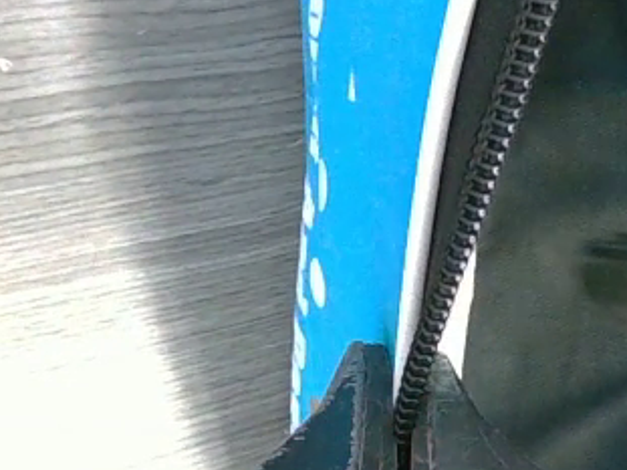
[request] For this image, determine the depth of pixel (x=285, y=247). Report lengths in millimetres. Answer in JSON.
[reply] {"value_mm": 258}
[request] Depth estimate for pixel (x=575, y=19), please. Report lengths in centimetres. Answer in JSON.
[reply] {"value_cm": 19.6}
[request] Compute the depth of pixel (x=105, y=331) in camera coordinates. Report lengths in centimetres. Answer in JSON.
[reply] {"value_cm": 24.3}
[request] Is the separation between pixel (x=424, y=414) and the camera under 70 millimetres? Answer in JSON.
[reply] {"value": false}
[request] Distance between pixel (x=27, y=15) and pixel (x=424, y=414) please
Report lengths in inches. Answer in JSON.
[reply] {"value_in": 6.5}
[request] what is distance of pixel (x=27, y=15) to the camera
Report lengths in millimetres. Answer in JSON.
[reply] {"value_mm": 217}
